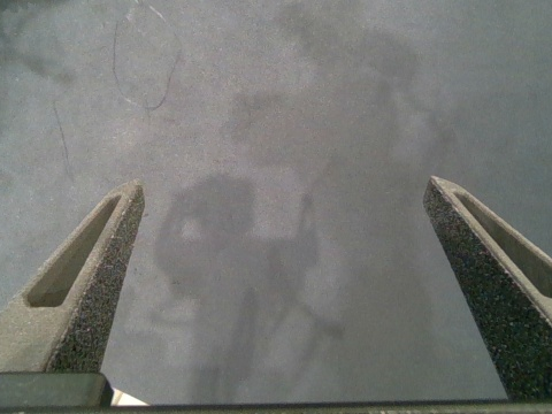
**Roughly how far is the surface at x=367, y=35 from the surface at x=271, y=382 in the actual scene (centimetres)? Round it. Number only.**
30

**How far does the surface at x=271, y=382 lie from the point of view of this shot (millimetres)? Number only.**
322

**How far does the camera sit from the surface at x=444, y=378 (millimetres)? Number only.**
345

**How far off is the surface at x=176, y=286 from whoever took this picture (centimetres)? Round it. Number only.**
30

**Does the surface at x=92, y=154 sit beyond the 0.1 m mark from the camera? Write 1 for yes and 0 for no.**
1

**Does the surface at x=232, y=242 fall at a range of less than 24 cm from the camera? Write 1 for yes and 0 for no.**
0

